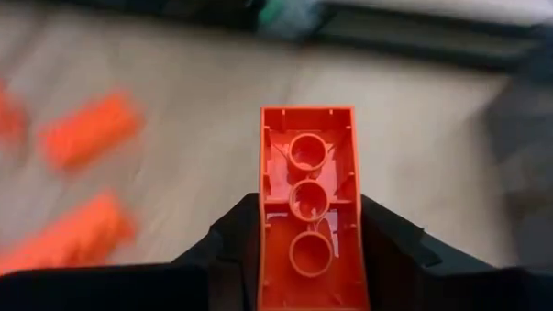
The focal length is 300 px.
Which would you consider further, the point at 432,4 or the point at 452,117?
the point at 432,4

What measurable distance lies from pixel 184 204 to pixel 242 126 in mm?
76

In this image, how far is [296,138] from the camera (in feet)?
0.33

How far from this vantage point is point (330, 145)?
0.11 metres

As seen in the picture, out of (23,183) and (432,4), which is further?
(432,4)

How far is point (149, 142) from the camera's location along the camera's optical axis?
0.747 feet

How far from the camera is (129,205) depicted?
0.666 ft

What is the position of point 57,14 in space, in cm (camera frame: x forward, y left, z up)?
(29.4, 21.6, 13.9)

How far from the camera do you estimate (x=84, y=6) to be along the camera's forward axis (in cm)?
29.9

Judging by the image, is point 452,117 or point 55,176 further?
point 452,117

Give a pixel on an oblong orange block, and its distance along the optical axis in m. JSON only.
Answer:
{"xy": [307, 186], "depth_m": 0.096}

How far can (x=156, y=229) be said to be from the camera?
0.642 ft

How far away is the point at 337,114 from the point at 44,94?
0.26m

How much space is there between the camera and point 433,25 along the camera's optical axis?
0.964 ft

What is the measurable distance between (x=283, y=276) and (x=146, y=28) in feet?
0.95

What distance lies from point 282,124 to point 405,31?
24.5 cm

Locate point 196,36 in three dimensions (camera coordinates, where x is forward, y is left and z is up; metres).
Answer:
(0.290, 0.078, 0.116)

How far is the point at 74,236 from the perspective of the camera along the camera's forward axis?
0.546 ft
